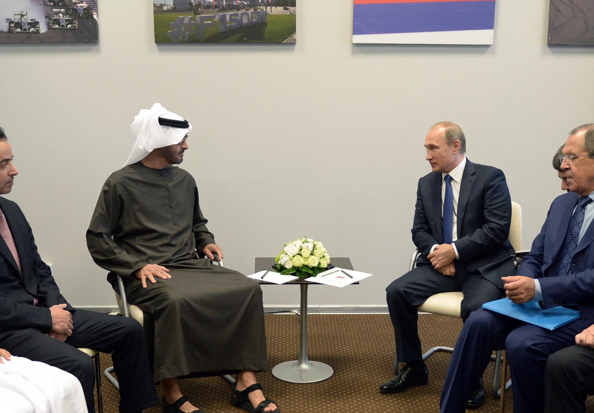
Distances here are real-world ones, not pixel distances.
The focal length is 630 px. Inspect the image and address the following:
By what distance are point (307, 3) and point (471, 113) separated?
140cm

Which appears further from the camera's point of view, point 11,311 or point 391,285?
point 391,285

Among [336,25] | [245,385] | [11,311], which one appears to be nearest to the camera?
[11,311]

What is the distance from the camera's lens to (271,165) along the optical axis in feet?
14.9

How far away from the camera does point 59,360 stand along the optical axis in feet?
8.20

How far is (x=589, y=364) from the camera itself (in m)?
2.44

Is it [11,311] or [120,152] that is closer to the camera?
[11,311]

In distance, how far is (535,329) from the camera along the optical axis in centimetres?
271

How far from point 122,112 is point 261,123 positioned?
98 centimetres

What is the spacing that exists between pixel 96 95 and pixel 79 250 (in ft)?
3.70

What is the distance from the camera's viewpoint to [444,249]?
11.5 feet

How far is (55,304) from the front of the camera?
2.85 m

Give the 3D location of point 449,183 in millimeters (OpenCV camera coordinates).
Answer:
(874, -134, 3663)

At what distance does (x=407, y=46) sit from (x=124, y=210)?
7.54 ft

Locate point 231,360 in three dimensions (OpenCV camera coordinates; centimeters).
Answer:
(-34, 80, 326)

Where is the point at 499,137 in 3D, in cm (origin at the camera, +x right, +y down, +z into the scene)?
(145, -49, 458)

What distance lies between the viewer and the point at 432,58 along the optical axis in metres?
4.45

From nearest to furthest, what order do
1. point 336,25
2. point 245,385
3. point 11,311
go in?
point 11,311, point 245,385, point 336,25

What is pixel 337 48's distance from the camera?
4.41 m

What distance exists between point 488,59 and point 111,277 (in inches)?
116

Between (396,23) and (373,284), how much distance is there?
74.2 inches

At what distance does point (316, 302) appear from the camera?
15.5 ft

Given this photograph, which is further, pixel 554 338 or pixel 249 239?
pixel 249 239
